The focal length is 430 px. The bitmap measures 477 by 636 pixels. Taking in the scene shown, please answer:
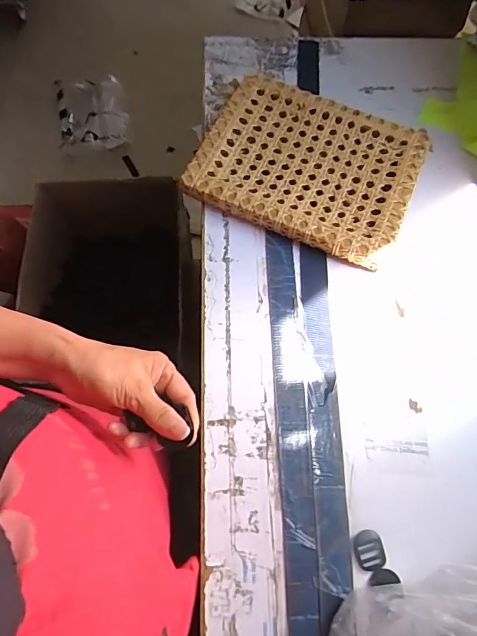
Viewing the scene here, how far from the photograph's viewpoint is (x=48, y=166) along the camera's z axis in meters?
1.73

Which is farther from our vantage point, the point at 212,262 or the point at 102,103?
the point at 102,103

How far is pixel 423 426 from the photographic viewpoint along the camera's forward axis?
1.724 feet

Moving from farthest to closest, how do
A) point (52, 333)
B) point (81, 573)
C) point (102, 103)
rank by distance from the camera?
point (102, 103)
point (52, 333)
point (81, 573)

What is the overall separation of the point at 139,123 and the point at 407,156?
4.056 ft

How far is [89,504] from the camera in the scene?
0.886 feet

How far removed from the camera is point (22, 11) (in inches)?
64.68

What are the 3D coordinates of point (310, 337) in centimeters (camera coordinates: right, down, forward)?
(9.4, 2.6, 56.0)

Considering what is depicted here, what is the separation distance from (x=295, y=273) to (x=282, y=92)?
12.59 inches

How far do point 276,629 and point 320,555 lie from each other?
84 millimetres

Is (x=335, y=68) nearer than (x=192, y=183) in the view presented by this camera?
No

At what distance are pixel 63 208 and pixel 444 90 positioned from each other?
0.89 meters

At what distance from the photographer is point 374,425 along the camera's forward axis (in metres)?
0.52

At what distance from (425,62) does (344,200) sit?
35.5 centimetres

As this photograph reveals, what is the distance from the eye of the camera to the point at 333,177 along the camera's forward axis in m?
0.65

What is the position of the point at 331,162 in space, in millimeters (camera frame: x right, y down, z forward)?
(144, -239, 658)

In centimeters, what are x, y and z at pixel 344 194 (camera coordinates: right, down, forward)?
(15.6, -18.3, 63.3)

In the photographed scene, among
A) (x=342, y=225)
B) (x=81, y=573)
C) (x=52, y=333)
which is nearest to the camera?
(x=81, y=573)

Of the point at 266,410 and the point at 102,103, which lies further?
the point at 102,103

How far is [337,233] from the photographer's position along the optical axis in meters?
0.59

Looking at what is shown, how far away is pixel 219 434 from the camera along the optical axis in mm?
515

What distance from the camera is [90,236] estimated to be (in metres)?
1.11

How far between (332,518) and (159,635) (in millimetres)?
244
